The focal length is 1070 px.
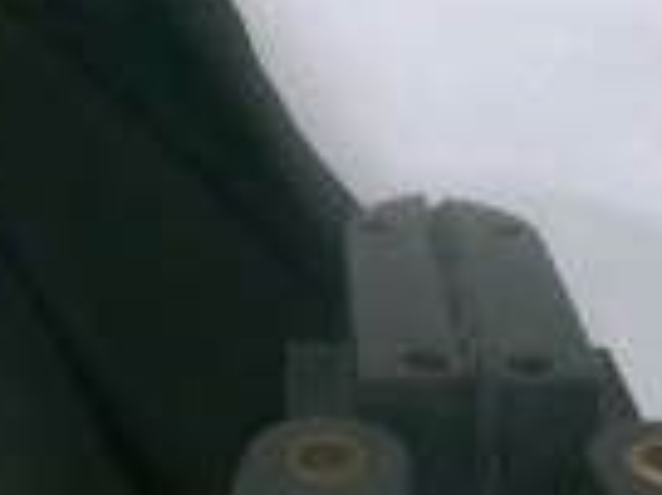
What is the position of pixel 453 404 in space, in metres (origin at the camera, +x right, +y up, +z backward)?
(0.009, -0.011, -0.079)

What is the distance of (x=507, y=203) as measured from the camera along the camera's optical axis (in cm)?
13.5

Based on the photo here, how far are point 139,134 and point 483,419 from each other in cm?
9.1

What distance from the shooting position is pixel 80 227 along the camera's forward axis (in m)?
0.15

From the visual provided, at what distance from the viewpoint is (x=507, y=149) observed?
0.452 ft

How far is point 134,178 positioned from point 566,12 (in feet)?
0.21

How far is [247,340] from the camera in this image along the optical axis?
0.14m

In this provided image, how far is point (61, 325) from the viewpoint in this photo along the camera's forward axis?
14.8 cm

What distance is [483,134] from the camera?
0.456 feet

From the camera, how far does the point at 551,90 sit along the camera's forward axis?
0.14 metres

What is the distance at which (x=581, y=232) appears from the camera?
13.3 centimetres

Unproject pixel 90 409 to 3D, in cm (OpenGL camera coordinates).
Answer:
(-3.3, -2.2, -14.8)

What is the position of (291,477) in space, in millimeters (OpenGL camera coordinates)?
(-3, -15, -70)

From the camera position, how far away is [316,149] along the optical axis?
0.14 metres
